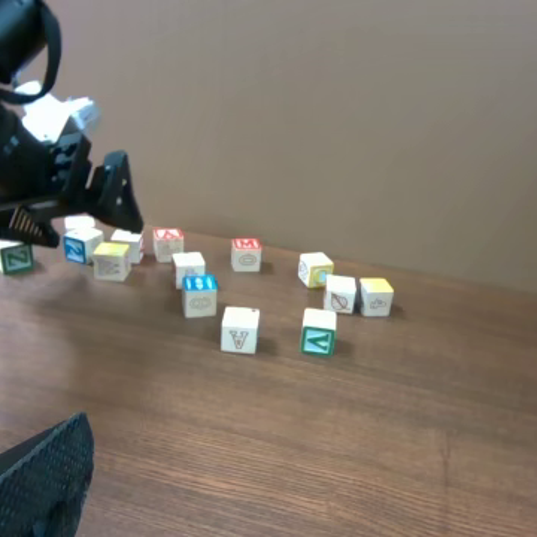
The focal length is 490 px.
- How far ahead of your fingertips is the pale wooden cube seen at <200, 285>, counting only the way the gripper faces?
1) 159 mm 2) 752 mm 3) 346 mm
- 3
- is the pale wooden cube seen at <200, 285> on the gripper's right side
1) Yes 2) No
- 2
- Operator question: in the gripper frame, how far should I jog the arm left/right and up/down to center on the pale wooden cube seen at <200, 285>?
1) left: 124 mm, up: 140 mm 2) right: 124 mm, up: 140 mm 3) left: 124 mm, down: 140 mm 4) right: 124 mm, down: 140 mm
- 3
